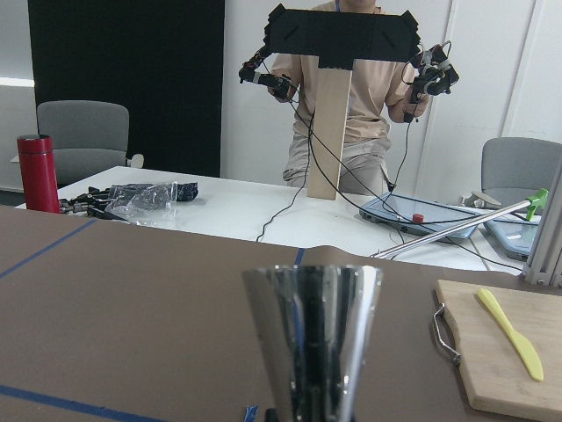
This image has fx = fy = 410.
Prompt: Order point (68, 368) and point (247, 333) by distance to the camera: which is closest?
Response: Point (68, 368)

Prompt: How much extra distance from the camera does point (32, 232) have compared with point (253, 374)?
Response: 28.0 cm

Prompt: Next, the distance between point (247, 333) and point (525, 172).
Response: 199.2 cm

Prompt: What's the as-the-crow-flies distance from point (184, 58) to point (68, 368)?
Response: 227.4 cm

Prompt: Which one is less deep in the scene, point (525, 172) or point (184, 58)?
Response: Point (525, 172)

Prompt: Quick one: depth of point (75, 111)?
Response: 210.8 cm

